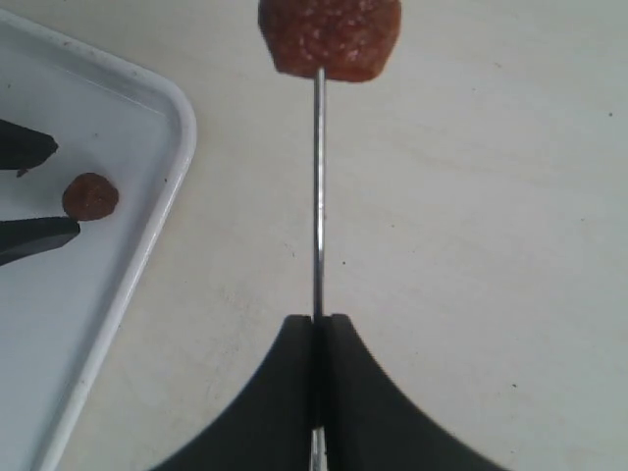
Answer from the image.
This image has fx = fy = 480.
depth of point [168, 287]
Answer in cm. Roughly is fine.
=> 22 centimeters
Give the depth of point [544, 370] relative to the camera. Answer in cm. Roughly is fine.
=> 17 centimeters
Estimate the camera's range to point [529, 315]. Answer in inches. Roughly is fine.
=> 7 inches
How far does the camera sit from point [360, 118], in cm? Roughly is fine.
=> 20 centimeters
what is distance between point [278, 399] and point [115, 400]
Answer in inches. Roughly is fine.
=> 7 inches
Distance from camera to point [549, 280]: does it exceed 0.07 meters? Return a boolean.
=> true
